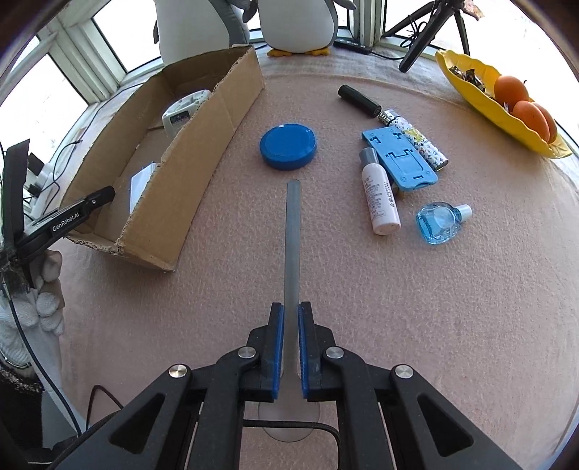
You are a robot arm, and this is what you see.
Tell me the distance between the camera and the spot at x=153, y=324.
The spot at x=153, y=324 sits about 157 millimeters away.

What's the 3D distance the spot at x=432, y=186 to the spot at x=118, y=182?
It comes to 349 millimeters.

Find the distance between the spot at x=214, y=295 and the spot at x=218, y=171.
They're about 113 millimeters apart.

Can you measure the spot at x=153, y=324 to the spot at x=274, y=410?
They're about 121 millimeters apart.

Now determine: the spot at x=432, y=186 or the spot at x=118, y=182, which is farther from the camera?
The spot at x=118, y=182 is farther.

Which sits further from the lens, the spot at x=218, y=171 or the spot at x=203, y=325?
The spot at x=218, y=171 is further away.

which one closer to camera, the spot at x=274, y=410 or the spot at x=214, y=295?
Going with the spot at x=274, y=410.

